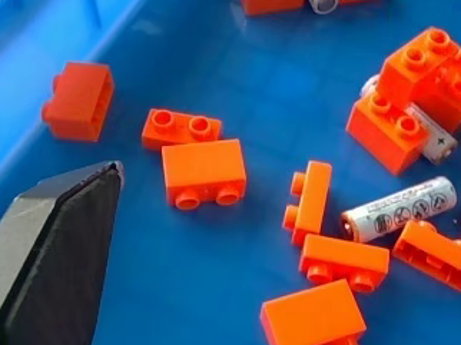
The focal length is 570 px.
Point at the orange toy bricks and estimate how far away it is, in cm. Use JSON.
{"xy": [201, 171], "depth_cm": 20.9}
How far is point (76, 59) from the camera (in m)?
0.240
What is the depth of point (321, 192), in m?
0.207
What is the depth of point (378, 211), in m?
0.204
